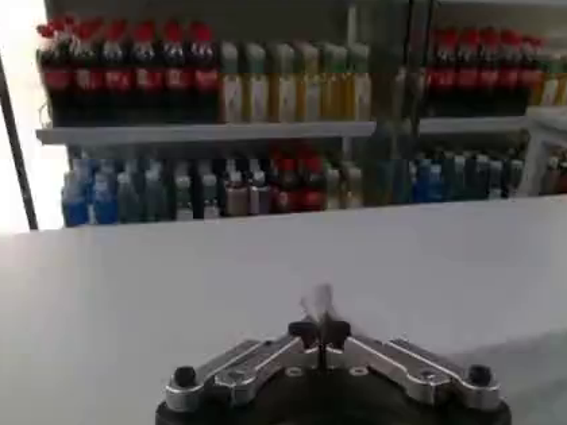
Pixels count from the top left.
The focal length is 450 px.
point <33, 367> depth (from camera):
27.9 centimetres
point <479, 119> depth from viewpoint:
133.8 centimetres
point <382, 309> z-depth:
34.2 centimetres
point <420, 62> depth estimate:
111.6 centimetres
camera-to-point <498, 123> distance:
134.8 centimetres
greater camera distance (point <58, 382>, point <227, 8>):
Point <227, 8>
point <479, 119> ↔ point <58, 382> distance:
135.2 centimetres
